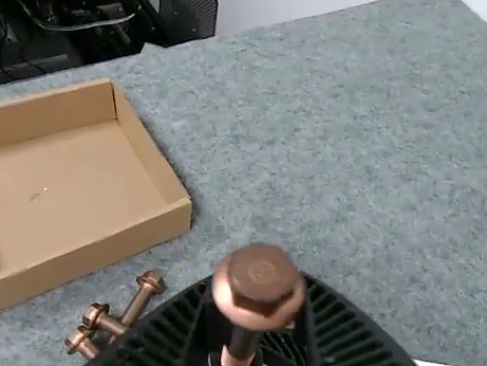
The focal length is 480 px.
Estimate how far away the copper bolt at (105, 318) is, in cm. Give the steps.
Actual span ~ 2.5 cm
Edge pixels: (84, 313), (120, 323)
Span in pixels = sqrt((120 - 84)**2 + (323 - 313)**2) = 37 px
Distance from the camera = focal length * actual span / span in pixels = 480 * 2.5 / 37 = 32.4 cm
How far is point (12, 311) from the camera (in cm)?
34.9
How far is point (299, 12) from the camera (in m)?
0.946
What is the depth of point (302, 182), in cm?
44.7
